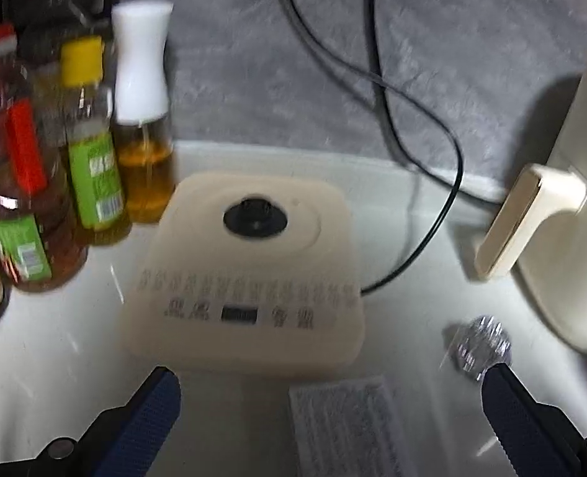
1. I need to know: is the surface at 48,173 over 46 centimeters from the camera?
no
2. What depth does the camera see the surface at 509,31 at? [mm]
Estimated at 304 millimeters.
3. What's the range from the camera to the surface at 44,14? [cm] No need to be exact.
Roughly 24 centimeters from the viewpoint.
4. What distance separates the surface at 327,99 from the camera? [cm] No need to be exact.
About 37 centimeters from the camera.
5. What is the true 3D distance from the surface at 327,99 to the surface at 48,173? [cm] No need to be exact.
That's roughly 27 centimeters.
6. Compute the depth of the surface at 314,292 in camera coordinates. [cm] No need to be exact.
Around 28 centimeters.
